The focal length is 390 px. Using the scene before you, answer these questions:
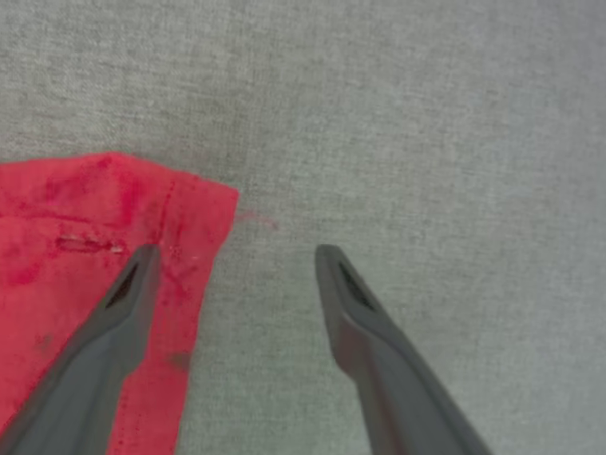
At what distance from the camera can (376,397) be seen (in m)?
0.073

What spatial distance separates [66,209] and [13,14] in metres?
0.056

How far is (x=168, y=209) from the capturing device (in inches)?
4.38

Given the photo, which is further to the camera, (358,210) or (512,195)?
(512,195)

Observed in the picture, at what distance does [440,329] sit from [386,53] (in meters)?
0.101

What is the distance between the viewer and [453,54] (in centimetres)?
15.1

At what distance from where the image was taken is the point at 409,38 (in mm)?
144

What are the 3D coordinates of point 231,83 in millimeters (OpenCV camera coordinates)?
(-22, -44, 120)

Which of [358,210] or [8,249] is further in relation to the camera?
[358,210]

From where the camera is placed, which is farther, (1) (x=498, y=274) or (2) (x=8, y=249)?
(1) (x=498, y=274)

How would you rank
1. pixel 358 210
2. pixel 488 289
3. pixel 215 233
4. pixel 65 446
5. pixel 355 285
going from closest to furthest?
pixel 65 446, pixel 355 285, pixel 215 233, pixel 358 210, pixel 488 289

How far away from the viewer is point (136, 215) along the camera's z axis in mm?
107

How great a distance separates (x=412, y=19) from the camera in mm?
144

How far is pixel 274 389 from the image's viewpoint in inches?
5.25

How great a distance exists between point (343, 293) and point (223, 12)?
0.091m

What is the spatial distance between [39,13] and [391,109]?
11.3 centimetres

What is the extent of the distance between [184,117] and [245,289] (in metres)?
0.057

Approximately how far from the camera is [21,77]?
97mm

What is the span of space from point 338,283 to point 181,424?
0.075 m

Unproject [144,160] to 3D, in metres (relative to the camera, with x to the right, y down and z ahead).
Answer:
(-0.046, -0.020, 0.110)

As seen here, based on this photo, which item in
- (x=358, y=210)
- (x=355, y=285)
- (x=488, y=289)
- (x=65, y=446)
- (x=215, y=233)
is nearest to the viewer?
(x=65, y=446)

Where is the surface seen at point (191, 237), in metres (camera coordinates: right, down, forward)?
(-0.034, 0.003, 0.116)

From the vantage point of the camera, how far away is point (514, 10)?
0.163 meters
